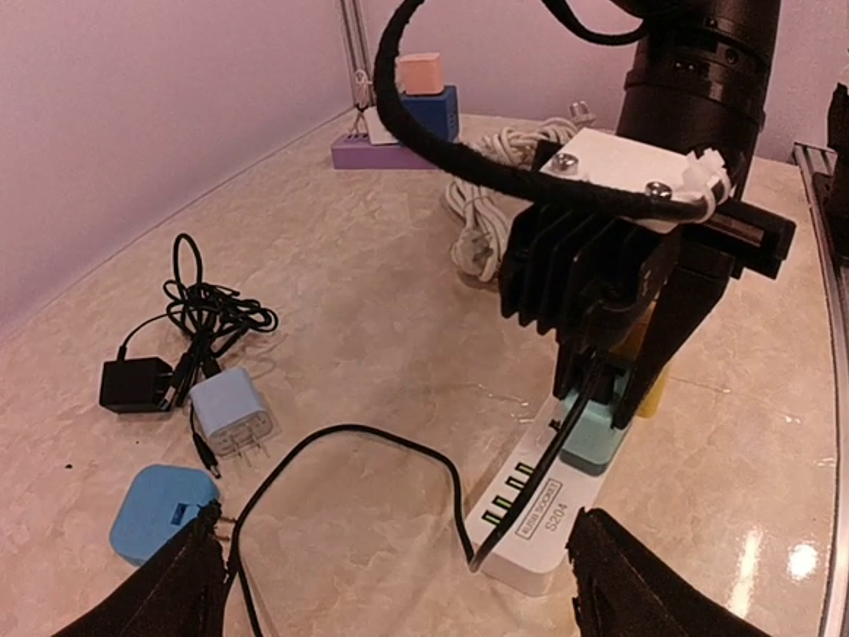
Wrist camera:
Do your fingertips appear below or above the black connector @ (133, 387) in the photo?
below
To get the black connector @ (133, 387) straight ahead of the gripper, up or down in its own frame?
down
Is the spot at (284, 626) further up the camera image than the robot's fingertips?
no
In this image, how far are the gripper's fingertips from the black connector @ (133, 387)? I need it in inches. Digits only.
11.7
